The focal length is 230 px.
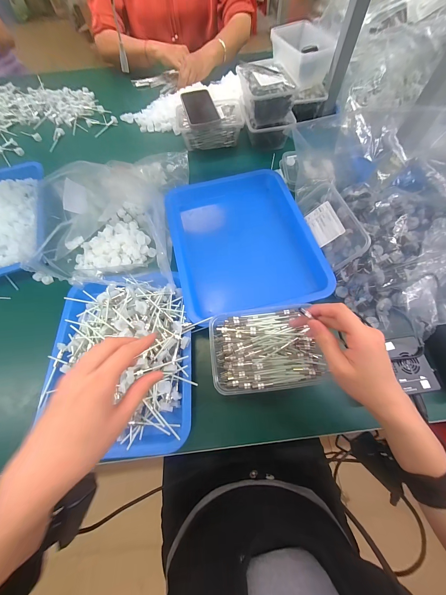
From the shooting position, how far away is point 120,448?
0.302 meters

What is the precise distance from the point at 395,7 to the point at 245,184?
508 millimetres

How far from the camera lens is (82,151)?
25.32 inches

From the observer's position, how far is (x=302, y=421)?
36.5 centimetres

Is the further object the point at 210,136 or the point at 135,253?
the point at 210,136

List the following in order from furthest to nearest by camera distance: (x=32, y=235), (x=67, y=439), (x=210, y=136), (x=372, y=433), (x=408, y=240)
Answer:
(x=210, y=136) > (x=32, y=235) > (x=408, y=240) > (x=372, y=433) > (x=67, y=439)

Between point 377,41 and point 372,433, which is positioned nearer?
point 372,433

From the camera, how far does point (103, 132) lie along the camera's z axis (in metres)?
0.664

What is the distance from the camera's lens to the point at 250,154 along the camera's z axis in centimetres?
60.3

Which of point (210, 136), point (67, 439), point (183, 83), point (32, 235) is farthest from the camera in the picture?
point (183, 83)

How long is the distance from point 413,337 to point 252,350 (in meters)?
0.233

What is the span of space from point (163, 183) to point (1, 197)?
36.0 cm

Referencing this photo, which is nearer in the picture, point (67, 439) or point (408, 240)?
point (67, 439)

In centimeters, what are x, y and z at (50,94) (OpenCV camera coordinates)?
(-52.1, -61.2, 68.0)

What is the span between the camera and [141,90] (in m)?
0.765

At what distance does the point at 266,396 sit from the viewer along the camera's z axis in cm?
38.3

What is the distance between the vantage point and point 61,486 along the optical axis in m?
0.164

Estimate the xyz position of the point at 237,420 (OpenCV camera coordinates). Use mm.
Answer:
(24, 198, 364)

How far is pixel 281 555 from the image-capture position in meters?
0.200

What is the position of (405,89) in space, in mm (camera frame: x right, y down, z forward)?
(442, -502, 545)

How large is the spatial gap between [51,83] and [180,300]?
0.910 metres

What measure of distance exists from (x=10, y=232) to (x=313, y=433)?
705 mm

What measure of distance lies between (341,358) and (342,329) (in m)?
0.031
